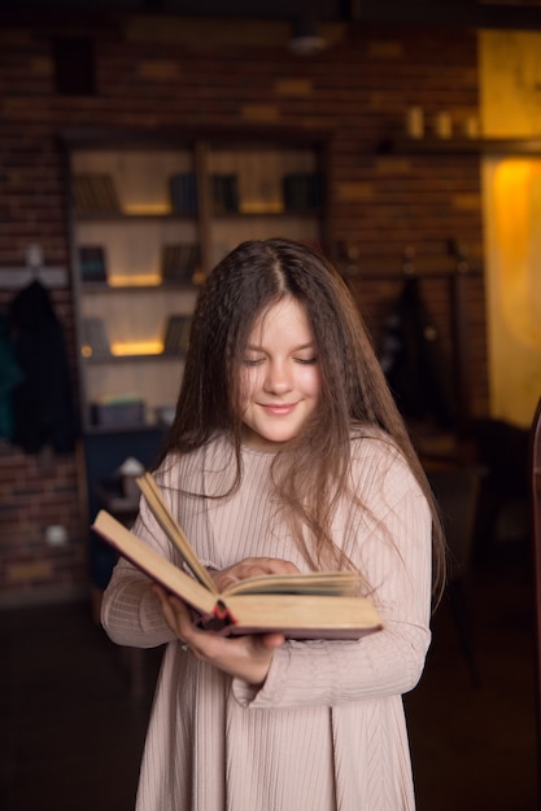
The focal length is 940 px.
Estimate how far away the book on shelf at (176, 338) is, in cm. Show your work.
Opposite edges: (180, 314), (173, 356)
True size ≈ 23.4 cm
Size in pixels = sqrt((180 - 173)^2 + (356 - 314)^2) = 43 px
Depth = focal length * true size / size in pixels = 940 * 23.4 / 43 = 511.5 cm
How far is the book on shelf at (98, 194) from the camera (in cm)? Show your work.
Opposite edges: (72, 193), (117, 194)
True size ≈ 24.0 cm
Size in pixels = sqrt((117 - 72)^2 + (194 - 193)^2) = 45 px
Depth = focal length * true size / size in pixels = 940 * 24.0 / 45 = 501.3 cm
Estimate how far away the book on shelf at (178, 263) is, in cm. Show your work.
Opposite edges: (180, 243), (180, 284)
True size ≈ 22.7 cm
Size in pixels = 284 - 243 = 41 px
Depth = focal length * true size / size in pixels = 940 * 22.7 / 41 = 520.4 cm
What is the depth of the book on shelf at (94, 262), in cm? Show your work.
Opposite edges: (92, 245), (92, 283)
True size ≈ 20.0 cm
Size in pixels = 283 - 245 = 38 px
Depth = focal length * true size / size in pixels = 940 * 20.0 / 38 = 494.7 cm
